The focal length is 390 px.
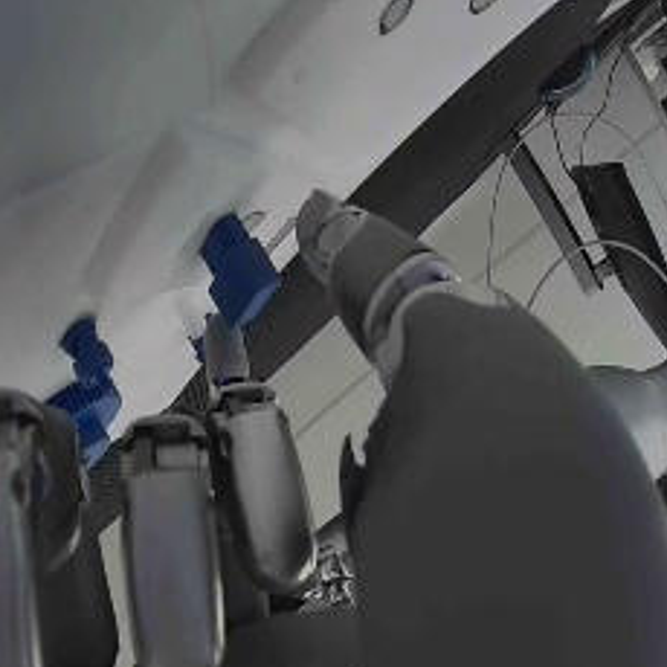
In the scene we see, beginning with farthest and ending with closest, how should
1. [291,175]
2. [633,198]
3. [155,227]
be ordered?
[633,198], [291,175], [155,227]

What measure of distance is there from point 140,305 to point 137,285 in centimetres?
1.7

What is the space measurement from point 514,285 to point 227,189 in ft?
4.596

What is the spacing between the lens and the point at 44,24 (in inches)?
1.69

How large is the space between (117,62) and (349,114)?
9.7cm

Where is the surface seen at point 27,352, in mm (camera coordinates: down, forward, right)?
(2, 102, -96)

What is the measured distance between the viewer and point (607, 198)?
0.559 meters

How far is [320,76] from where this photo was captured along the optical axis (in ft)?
0.348

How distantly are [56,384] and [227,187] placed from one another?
9.3 centimetres

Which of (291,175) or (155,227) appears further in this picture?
(291,175)

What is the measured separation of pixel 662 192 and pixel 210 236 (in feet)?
4.839

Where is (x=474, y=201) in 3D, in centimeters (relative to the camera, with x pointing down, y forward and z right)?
(-38.3, 133.3, 49.8)

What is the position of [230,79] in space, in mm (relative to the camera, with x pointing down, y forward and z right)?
(-49, 86, -24)

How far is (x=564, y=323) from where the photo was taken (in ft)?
4.211

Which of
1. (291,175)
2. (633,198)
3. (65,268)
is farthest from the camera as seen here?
(633,198)

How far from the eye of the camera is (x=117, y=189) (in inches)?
3.38

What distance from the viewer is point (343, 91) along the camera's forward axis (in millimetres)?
123

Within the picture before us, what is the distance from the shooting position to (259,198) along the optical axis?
14.7 centimetres

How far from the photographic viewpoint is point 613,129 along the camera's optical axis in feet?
3.336

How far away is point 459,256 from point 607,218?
0.781 meters

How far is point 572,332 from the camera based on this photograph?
1277mm

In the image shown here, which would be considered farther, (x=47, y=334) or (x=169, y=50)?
(x=47, y=334)

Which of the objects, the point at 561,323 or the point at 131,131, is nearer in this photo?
the point at 131,131
